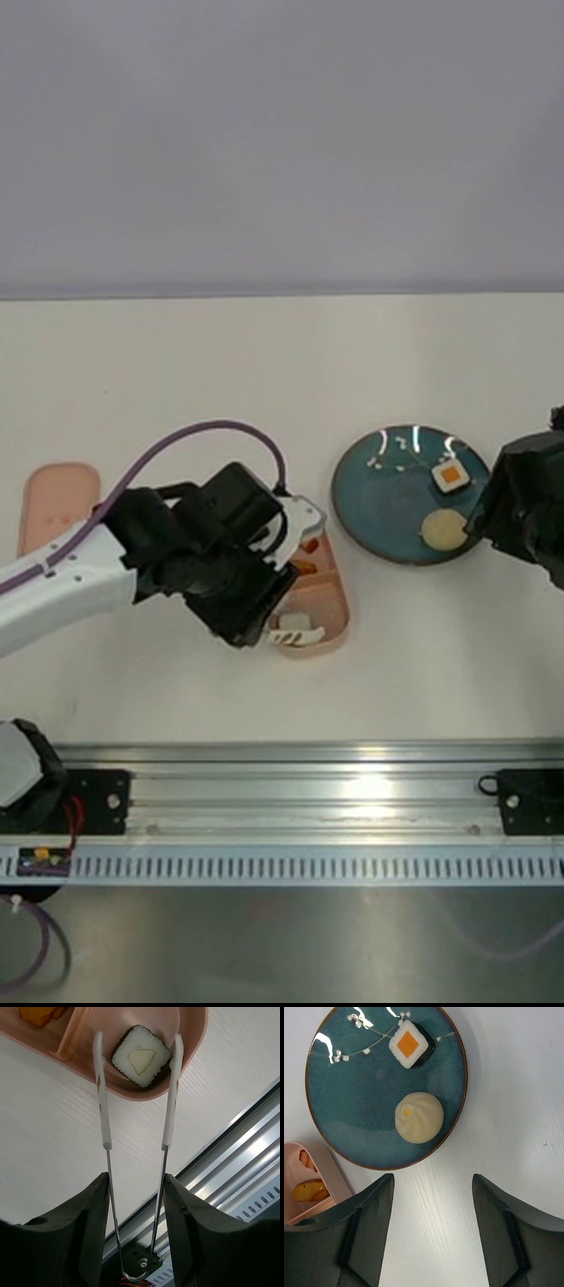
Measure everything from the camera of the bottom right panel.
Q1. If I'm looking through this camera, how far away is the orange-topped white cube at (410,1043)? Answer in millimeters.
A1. Estimated at 253 millimeters.

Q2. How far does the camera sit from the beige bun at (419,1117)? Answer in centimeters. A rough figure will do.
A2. The camera is 24 centimeters from the beige bun at (419,1117).

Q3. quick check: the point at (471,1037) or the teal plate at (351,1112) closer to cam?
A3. The closer one is the point at (471,1037).

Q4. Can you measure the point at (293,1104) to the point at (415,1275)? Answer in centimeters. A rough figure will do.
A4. roughly 31 centimeters

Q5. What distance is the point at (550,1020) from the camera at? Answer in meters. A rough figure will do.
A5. Around 0.24 meters.

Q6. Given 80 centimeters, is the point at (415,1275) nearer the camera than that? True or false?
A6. True.

